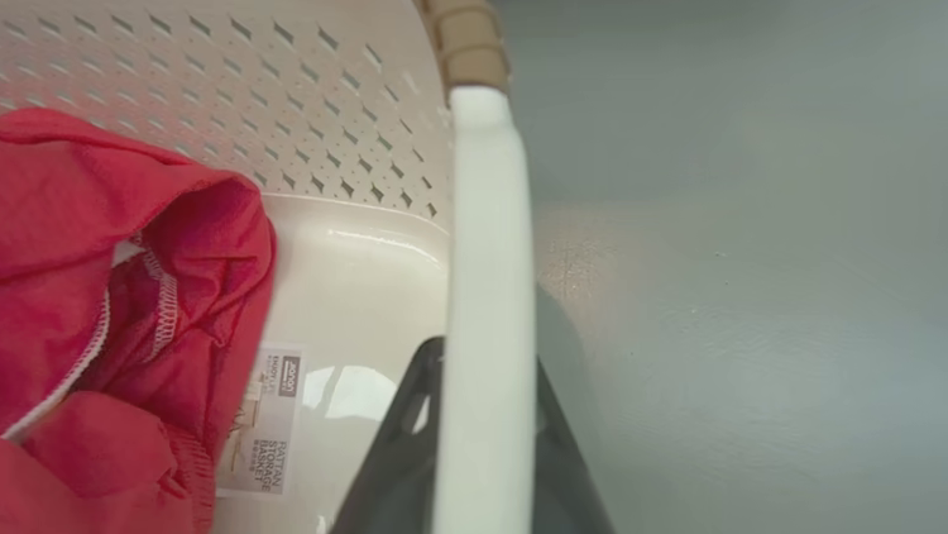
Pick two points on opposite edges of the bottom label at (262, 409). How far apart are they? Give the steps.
Real size ≈ 5.3 cm
Edge pixels: (249, 494), (272, 346)
Size in the image = √((272 - 249)² + (494 - 346)²) = 150 px
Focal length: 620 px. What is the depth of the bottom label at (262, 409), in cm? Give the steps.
Depth = focal length × real size / size in the image = 620 × 5.3 / 150 = 21.9 cm
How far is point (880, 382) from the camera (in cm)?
20.6
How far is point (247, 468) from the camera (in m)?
0.220
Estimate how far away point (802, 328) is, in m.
0.211
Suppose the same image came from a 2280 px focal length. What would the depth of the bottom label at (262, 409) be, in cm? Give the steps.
Depth = focal length × real size / size in the image = 2280 × 5.3 / 150 = 80.6 cm
